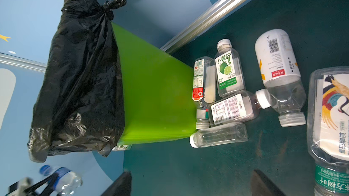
The forward offset of the lime-green bin located at [154, 95] from the gripper's fingertips along the gripper's axis is 253 millimetres.
The lime-green bin located at [154, 95] lies to the gripper's left.
